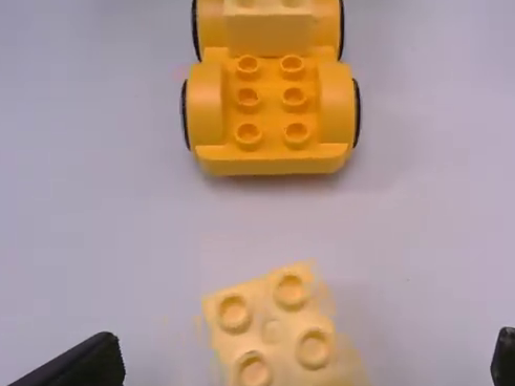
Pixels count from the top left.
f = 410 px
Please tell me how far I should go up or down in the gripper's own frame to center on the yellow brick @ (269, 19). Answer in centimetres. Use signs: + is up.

6.8

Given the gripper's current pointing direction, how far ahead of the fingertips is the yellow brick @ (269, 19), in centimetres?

8.7

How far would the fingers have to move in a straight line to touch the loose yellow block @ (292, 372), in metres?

0.007

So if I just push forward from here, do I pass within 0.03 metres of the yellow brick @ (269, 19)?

no

